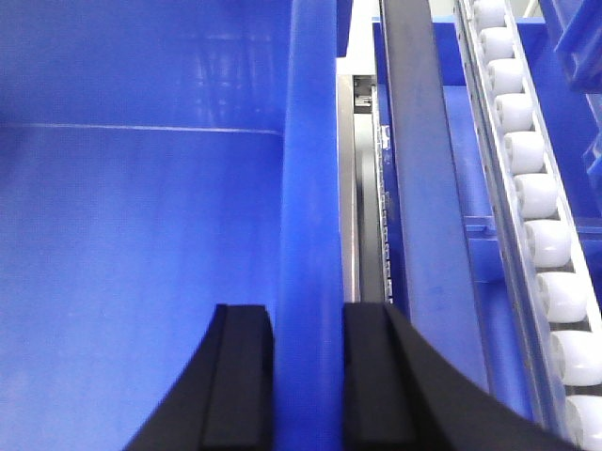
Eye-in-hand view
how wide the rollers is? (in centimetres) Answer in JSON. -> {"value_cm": 2.5}
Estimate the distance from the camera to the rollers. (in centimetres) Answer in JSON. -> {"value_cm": 30.7}
